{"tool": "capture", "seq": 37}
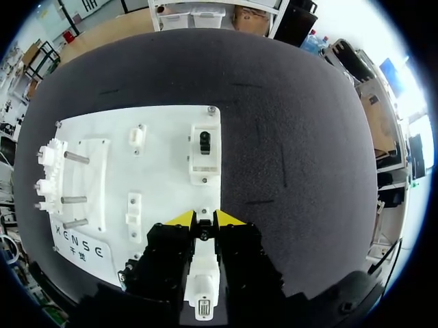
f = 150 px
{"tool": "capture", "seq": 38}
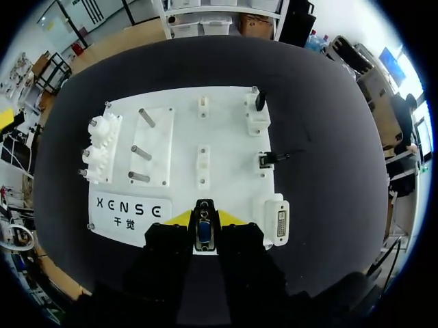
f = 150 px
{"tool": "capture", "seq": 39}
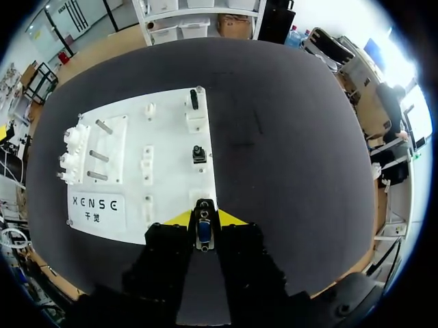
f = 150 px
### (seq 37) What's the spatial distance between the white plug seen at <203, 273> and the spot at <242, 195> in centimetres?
9.5 centimeters

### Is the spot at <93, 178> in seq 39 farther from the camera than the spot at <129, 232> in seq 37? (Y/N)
Y

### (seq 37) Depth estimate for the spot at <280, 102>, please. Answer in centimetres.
18.6 centimeters

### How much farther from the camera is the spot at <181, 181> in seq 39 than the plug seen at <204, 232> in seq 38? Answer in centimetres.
10.0 centimeters

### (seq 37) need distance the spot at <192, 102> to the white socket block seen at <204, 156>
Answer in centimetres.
8.2 centimeters

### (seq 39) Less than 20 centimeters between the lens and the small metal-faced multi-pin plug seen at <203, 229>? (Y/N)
Y

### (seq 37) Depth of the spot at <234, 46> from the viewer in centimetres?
20.5 centimeters

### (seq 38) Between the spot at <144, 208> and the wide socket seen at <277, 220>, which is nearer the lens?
the wide socket seen at <277, 220>

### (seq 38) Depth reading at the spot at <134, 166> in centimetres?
18.7 centimeters

